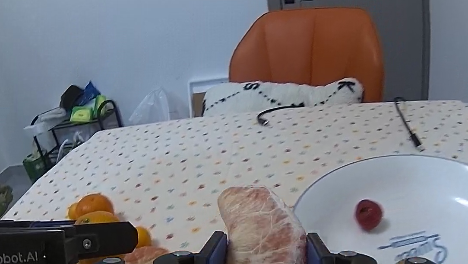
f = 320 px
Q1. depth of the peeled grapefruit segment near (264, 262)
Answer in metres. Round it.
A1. 0.12 m

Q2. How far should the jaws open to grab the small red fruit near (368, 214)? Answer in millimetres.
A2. 26 mm

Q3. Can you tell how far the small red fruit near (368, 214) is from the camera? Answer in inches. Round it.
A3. 10 in

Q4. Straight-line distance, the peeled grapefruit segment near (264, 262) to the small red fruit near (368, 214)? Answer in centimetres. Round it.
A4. 15 cm

